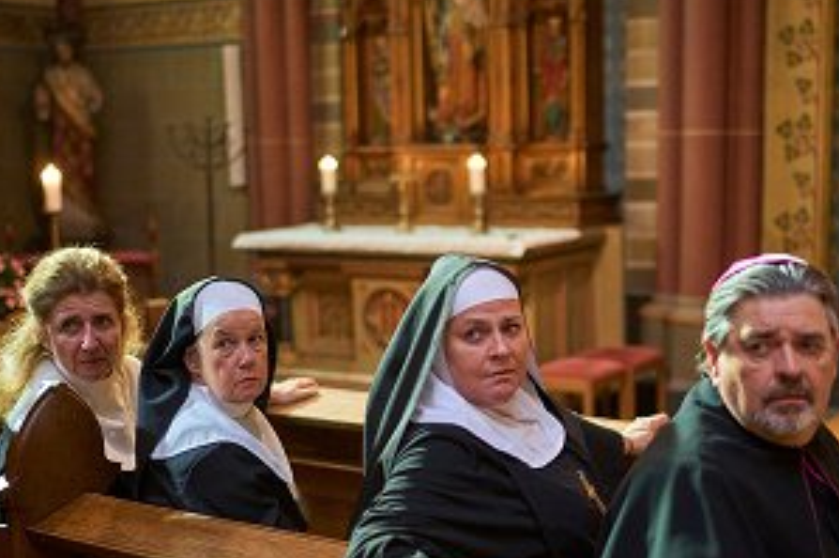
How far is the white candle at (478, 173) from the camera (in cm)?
789.8
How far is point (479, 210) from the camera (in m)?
8.188
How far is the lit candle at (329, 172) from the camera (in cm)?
848.4
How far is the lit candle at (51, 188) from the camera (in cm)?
547.9
